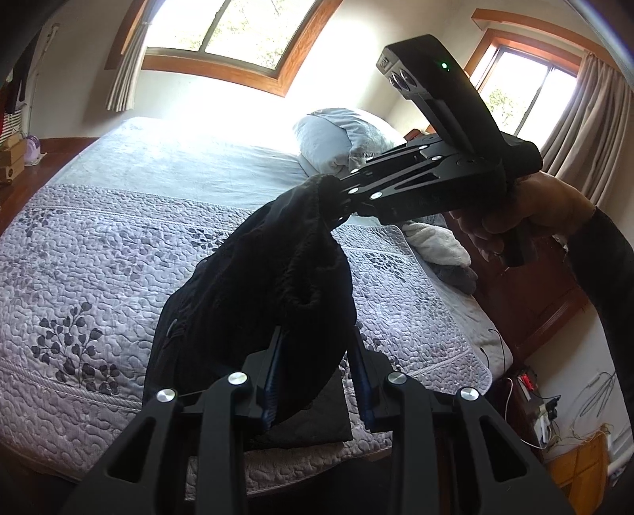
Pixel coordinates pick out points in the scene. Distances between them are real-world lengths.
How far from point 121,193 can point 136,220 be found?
178 millimetres

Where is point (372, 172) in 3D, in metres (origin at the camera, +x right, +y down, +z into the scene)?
(0.044, -0.076, 0.178)

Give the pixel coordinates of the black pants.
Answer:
[254, 301]

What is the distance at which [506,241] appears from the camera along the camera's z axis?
0.161 meters

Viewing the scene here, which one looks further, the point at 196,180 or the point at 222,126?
the point at 222,126

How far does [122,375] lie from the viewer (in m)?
0.260

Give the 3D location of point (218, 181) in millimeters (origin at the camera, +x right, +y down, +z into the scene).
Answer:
(-400, -354, 883)

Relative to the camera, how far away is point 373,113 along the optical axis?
2.042 metres

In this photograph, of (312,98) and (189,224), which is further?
(312,98)

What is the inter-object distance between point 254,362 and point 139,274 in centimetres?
47.0

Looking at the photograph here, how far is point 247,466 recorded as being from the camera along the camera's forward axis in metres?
0.261

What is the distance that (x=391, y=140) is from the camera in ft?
3.406

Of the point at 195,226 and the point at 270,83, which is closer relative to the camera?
the point at 195,226

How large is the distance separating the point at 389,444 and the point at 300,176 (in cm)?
124.4

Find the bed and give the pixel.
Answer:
[99, 246]

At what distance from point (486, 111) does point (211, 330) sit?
0.215 metres

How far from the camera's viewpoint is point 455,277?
3.352ft

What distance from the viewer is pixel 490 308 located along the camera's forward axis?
3.411ft

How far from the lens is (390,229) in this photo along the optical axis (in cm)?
106.3
